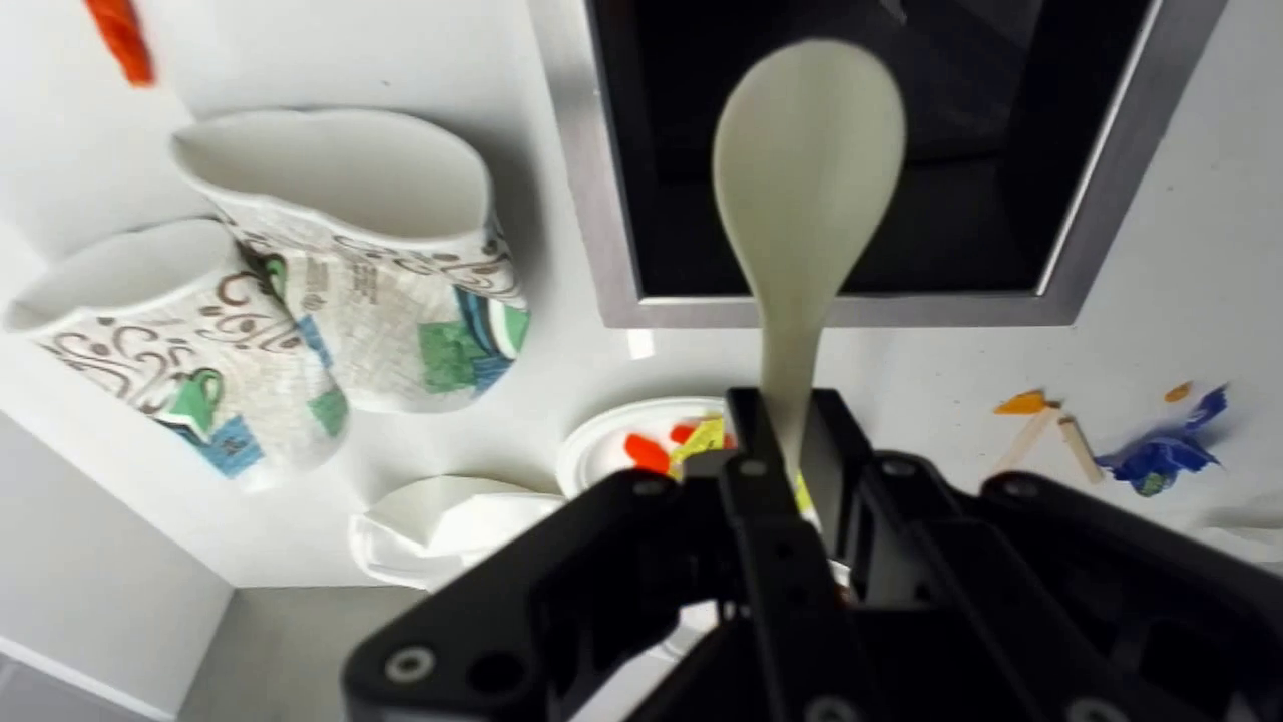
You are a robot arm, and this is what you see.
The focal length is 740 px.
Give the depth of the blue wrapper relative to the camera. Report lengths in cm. Around 33.7 cm.
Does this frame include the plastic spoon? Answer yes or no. Yes.
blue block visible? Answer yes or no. No.
